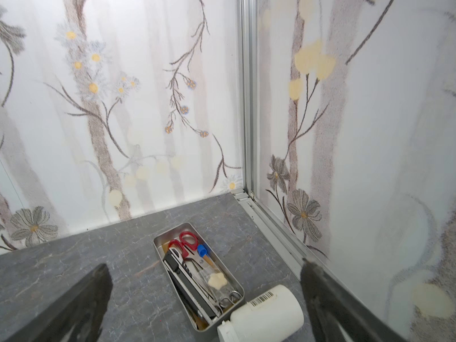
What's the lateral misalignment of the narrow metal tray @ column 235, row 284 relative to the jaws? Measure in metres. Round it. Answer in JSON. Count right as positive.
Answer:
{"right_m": 0.05}
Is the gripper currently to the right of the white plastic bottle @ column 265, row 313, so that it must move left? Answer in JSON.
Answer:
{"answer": false}
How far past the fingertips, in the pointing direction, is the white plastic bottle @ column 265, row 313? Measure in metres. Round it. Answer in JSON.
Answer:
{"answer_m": 0.08}
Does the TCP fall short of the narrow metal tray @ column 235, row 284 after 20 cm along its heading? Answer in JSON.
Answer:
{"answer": false}
